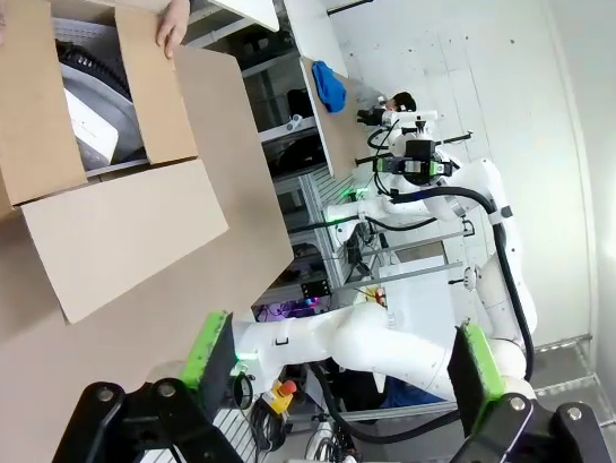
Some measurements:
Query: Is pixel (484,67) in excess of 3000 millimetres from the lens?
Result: Yes.
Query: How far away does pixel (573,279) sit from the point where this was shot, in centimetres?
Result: 461.3
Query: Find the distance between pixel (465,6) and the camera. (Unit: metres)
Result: 3.993
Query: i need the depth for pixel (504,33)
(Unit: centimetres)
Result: 399.7
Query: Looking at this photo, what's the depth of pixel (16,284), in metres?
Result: 0.395
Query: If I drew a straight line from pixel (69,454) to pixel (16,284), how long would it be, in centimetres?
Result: 43.9
